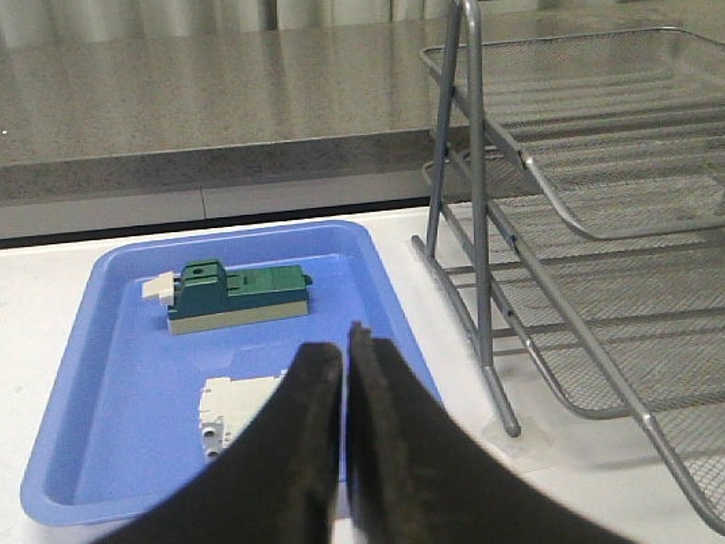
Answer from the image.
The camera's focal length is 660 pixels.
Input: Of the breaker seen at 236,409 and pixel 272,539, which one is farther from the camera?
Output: The breaker seen at 236,409, it's more distant.
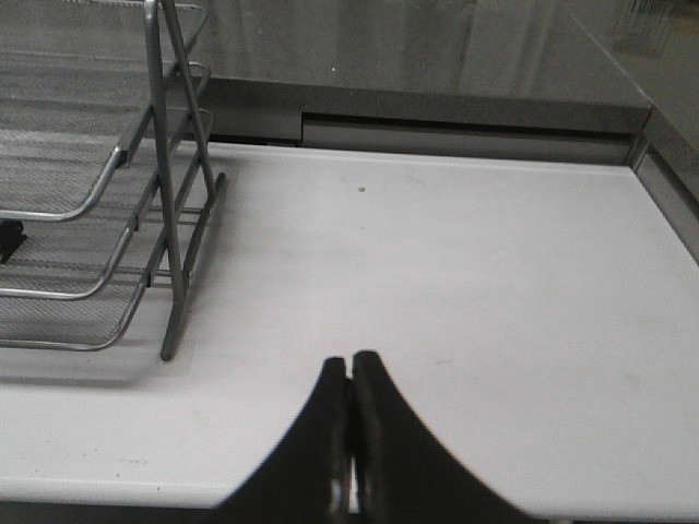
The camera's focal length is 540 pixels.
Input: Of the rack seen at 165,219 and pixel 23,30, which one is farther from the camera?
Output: Pixel 23,30, it's more distant.
